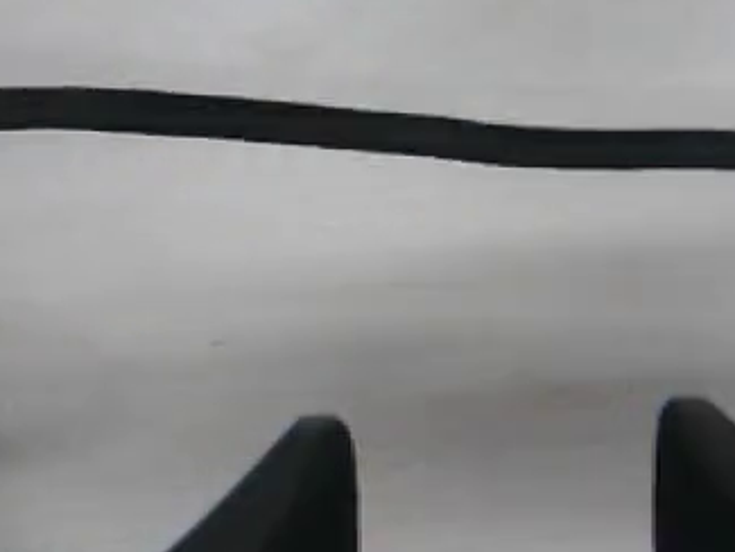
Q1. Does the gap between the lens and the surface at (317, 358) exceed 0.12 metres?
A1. yes

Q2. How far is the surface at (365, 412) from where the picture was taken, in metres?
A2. 0.203 metres

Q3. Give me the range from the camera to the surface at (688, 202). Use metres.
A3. 0.187 metres

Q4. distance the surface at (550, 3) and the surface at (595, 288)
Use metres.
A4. 0.050 metres

